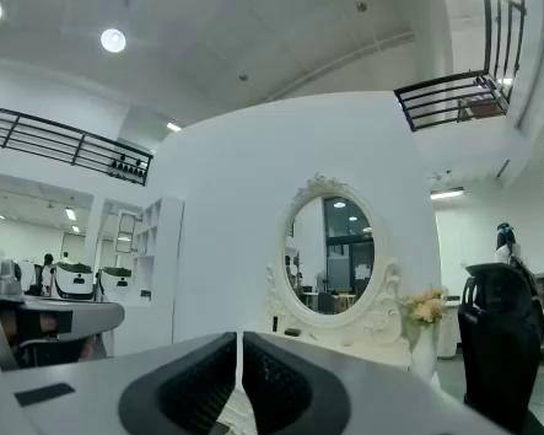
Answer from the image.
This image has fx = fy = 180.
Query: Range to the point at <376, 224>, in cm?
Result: 76.0
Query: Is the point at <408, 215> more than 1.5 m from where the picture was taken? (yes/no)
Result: no
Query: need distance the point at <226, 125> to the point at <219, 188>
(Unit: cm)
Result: 73.9
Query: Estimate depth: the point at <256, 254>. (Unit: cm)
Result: 111.5
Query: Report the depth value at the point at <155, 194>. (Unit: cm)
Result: 269.6
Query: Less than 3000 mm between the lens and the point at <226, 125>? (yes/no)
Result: yes
